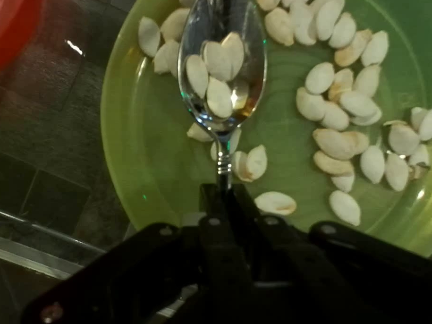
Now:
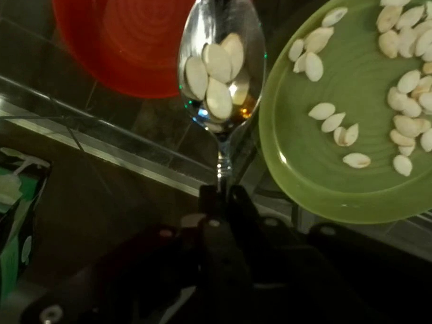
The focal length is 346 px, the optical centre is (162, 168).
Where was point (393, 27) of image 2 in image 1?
[279, 3]
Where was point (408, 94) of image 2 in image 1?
[324, 95]
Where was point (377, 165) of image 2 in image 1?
[308, 211]
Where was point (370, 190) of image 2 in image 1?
hidden
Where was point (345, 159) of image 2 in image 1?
[257, 203]
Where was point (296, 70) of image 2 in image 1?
[156, 67]
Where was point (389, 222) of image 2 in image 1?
hidden
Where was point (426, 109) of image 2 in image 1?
[355, 115]
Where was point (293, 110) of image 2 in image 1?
[165, 130]
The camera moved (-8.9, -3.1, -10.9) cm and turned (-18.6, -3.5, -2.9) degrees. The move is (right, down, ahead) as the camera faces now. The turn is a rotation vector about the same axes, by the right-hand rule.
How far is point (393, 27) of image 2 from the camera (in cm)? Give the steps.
Match in image 1: (279, 3)
Lens distortion: small
Corrected for the turn = (279, 3) rotated by (18.6, 3.5, 2.9) degrees = (351, -166)
Parallax in y = -166 − 27 = -193 px
Pixels from centre = -166 − 168 = -334 px
Depth = (focal length × move down − pixels from centre × move ahead) ÷ parallax = (346 × (-3.1) − (-334) × (-10.9)) ÷ (-193) = (-1072.6 − 3640.6) ÷ (-193) = -4713.2 ÷ (-193) = 24.4 cm
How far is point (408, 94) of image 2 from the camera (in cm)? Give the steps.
Match in image 1: (324, 95)
Lens distortion: small
Corrected for the turn = (324, 95) rotated by (18.6, 3.5, 2.9) degrees = (382, -30)
Parallax in y = -30 − 94 = -124 px
Pixels from centre = -30 − 168 = -198 px
Depth = (focal length × move down − pixels from centre × move ahead) ÷ parallax = (346 × (-3.1) − (-198) × (-10.9)) ÷ (-124) = (-1072.6 − 2158.2) ÷ (-124) = -3230.8 ÷ (-124) = 26.1 cm
